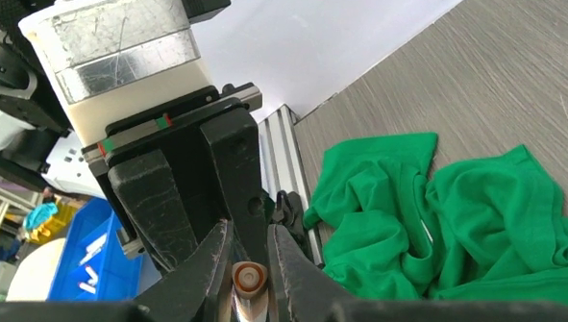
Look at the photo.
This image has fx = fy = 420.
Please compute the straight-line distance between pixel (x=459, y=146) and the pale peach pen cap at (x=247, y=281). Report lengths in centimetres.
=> About 40.8 cm
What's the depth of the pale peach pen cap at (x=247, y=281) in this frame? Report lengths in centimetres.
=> About 12.3 cm
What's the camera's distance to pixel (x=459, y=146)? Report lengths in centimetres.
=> About 47.3 cm
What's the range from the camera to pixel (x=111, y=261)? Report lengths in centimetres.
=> About 71.4 cm
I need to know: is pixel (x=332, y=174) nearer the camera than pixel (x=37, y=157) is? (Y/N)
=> N
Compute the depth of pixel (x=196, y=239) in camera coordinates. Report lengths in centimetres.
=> About 18.8 cm
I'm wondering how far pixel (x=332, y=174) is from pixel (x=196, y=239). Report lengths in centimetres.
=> About 38.4 cm
